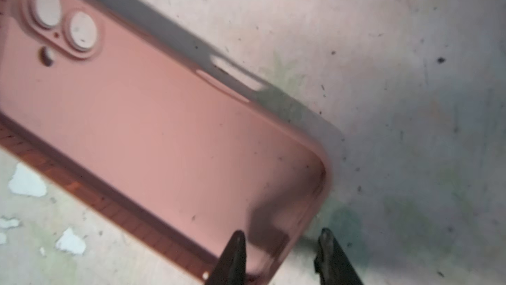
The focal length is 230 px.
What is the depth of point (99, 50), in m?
0.099
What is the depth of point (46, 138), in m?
0.109
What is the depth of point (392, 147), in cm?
9.0
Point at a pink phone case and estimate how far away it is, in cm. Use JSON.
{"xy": [177, 157], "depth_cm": 10.2}
